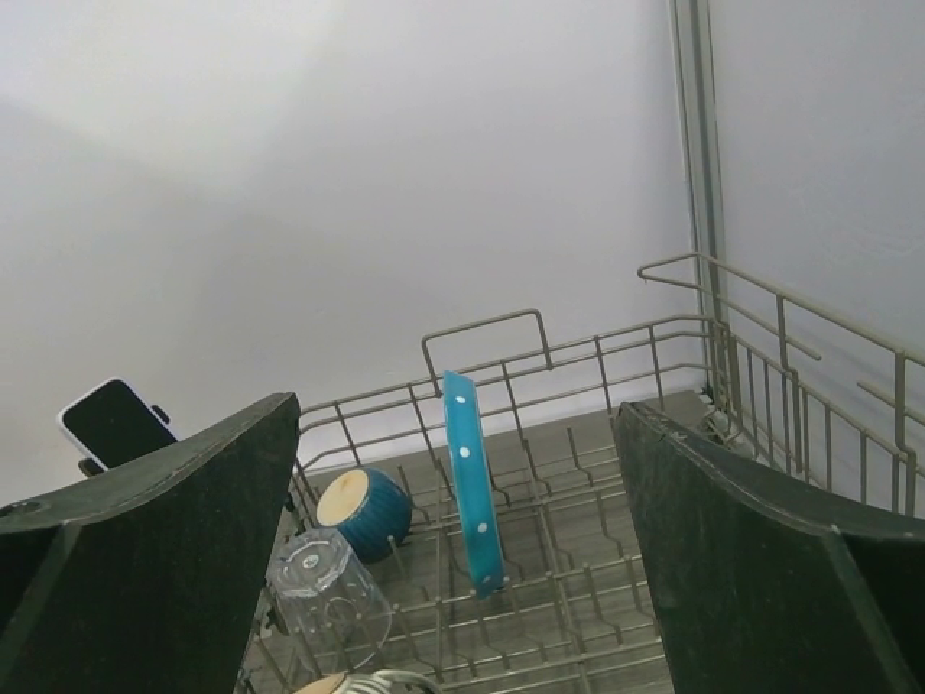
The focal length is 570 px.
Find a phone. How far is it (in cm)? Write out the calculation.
Pixel: (110, 422)
Edges: (89, 455), (144, 400)
Apparent size = sqrt((144 - 89)^2 + (455 - 400)^2) = 78 px
Real size ≈ 7.2 cm
Distance = focal length * real size / apparent size = 570 * 7.2 / 78 = 52.6 cm
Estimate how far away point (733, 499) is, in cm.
8.3
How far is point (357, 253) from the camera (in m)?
0.727
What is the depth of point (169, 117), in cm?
65.8
